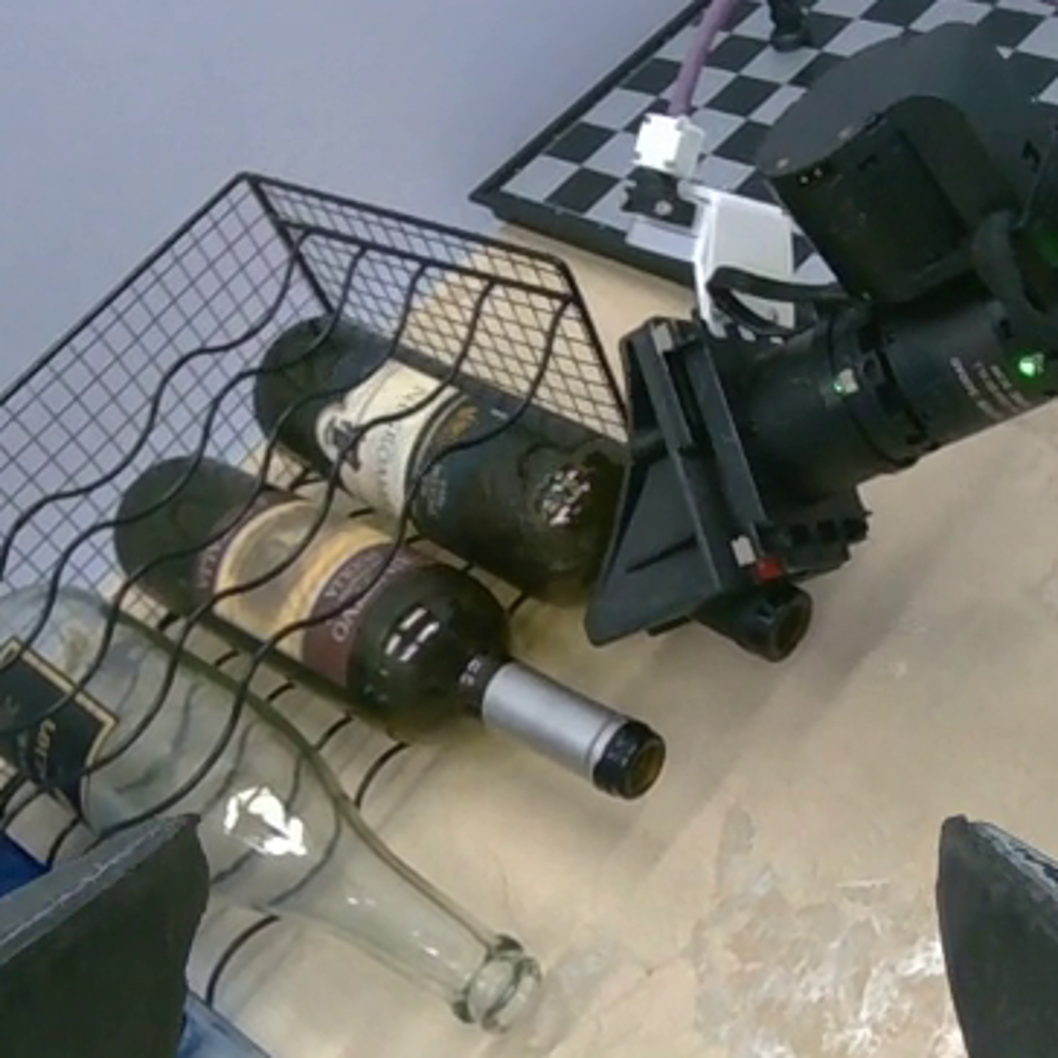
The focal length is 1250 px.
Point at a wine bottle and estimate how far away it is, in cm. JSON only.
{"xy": [518, 489], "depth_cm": 50.4}
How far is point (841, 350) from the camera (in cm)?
40.9
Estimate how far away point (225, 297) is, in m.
0.676
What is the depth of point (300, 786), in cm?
48.2
